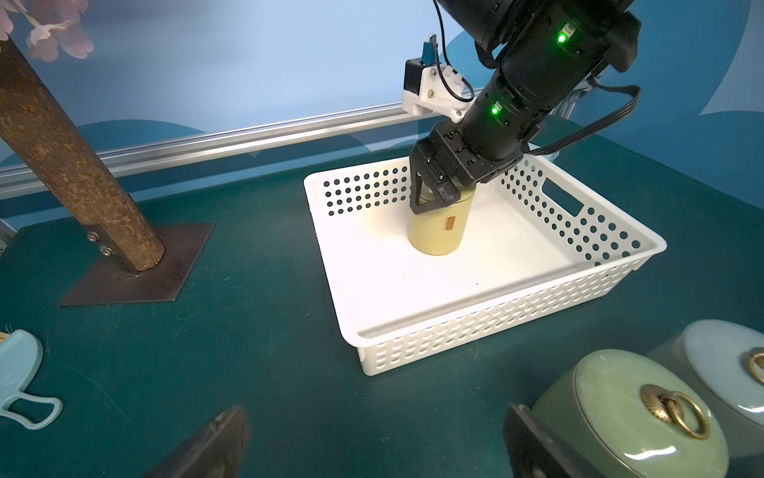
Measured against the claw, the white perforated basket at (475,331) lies right.
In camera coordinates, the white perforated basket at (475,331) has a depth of twenty-seven centimetres.
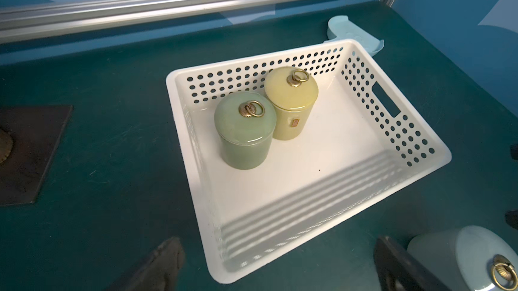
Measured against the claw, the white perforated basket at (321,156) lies right.
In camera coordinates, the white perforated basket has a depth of thirty-four centimetres.
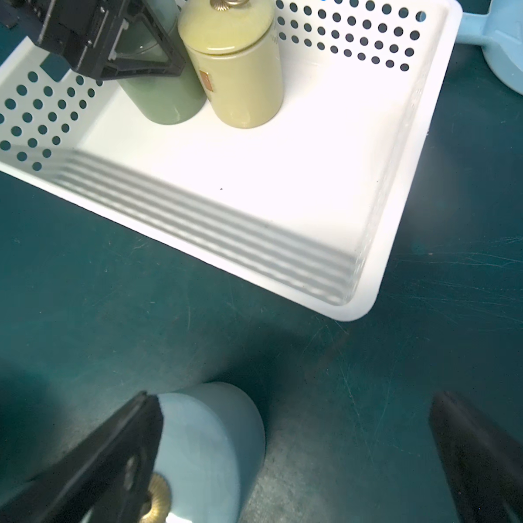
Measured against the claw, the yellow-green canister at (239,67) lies left.
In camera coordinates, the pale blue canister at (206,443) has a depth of fifteen centimetres.
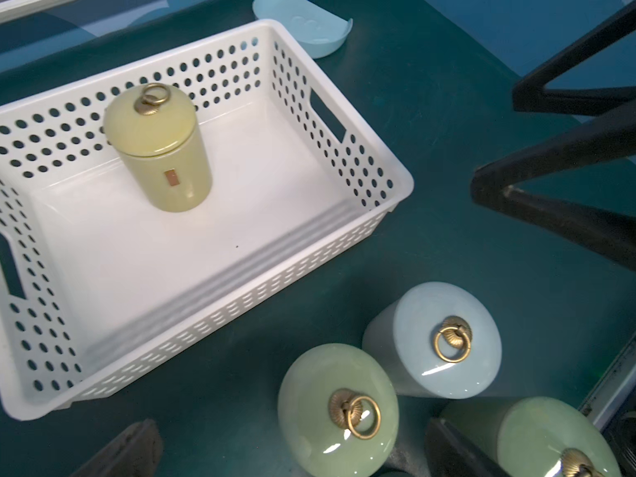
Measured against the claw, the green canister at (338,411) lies right.
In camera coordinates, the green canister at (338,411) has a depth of seventeen centimetres.
